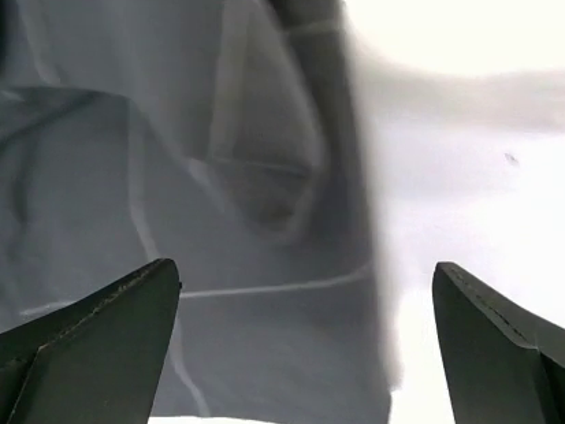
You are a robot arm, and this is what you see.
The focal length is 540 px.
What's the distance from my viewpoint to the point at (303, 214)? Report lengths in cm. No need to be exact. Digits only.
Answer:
20
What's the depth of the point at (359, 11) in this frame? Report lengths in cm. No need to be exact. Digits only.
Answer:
18
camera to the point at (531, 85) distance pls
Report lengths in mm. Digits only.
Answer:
176
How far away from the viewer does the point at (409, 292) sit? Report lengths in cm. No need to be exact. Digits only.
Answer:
22
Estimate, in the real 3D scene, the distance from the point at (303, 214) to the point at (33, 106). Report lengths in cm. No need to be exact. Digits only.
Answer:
11
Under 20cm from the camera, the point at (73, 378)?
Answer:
Yes.
